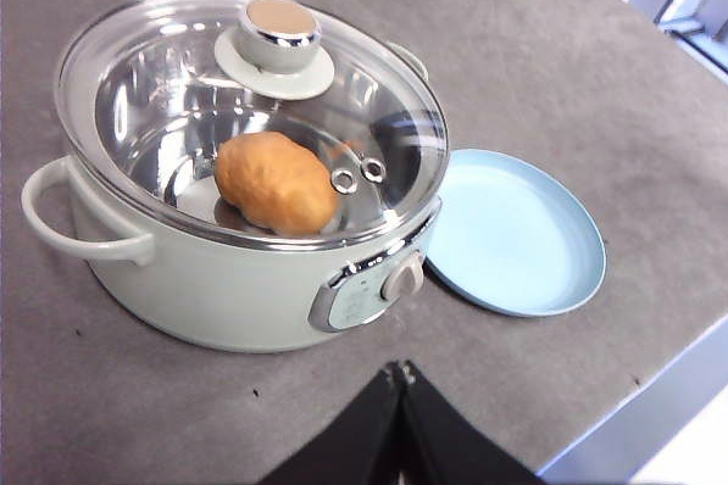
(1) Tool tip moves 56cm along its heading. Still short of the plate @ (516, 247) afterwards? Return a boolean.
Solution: False
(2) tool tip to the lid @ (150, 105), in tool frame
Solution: 16.6cm to the left, 4.3cm up, 27.2cm forward.
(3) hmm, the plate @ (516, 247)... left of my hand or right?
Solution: Right.
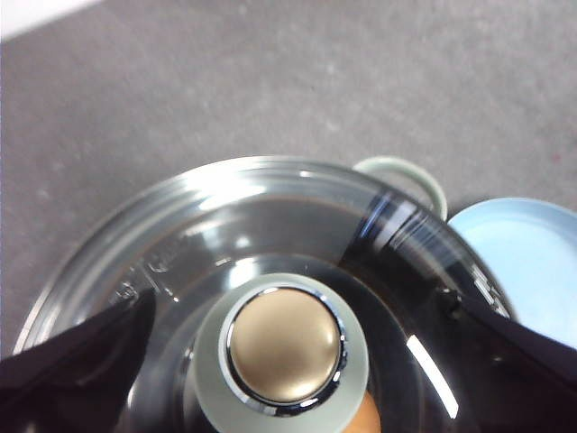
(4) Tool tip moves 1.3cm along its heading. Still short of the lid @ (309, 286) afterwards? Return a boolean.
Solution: True
